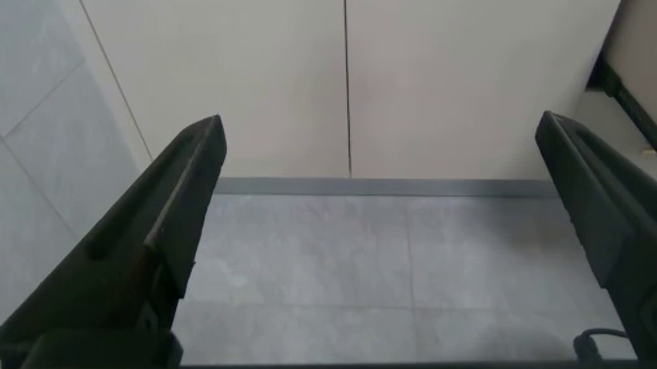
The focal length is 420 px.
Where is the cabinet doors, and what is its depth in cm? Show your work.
Pixel: (337, 26)
Edges: (99, 43), (345, 43)
Span in the image = 345 - 99 = 246 px
Actual span ≈ 41.8 cm
Distance from the camera = focal length * actual span / span in the image = 420 * 41.8 / 246 = 71.4 cm
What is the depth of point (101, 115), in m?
0.766
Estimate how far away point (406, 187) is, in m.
1.039
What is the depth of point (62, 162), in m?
0.661
